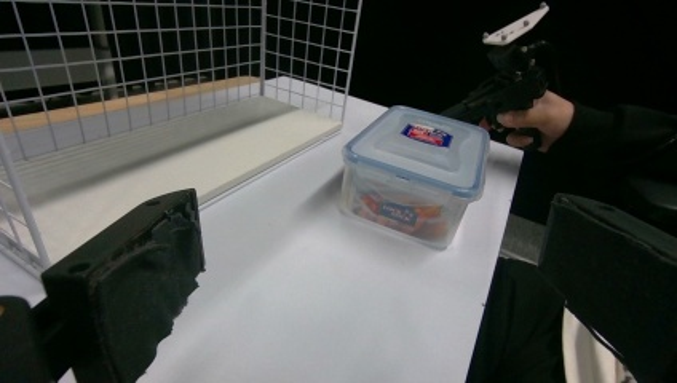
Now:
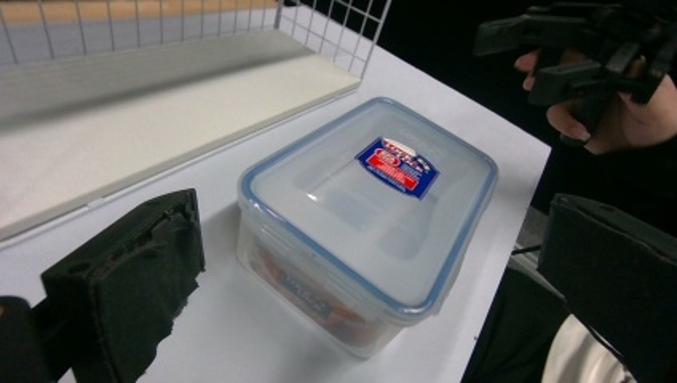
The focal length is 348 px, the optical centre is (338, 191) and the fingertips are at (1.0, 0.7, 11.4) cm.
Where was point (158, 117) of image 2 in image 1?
[178, 171]
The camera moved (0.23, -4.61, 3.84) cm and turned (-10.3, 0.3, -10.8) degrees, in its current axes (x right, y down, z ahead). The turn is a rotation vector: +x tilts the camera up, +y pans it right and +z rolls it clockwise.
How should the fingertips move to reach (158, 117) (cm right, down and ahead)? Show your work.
In image 1: (178, 171)
Lens distortion: small
Corrected for the turn = (178, 171) rotated by (10.3, -0.3, 10.8) degrees = (183, 76)
Disparity in y = 76 − 117 = -41 px
Pixels from centre = 76 − 191 = -115 px
Depth = (focal length × move down − pixels from centre × move ahead) ÷ disparity = (348 × (-4.61) − (-115) × 3.84) ÷ (-41) = (-1604.28 − (-441.6)) ÷ (-41) = -1162.68 ÷ (-41) = 28.4 cm
Right of the camera ≈ -14.9 cm
Down from the camera ≈ -6.1 cm
From the fingertips = (right, down, depth) − fingertips = (-14.9, -6.1, 28.4) − (1.0, 0.7, 11.4) = (-15.9, -6.8, 17.0) cm
Would the fingertips close on that exact spot? no
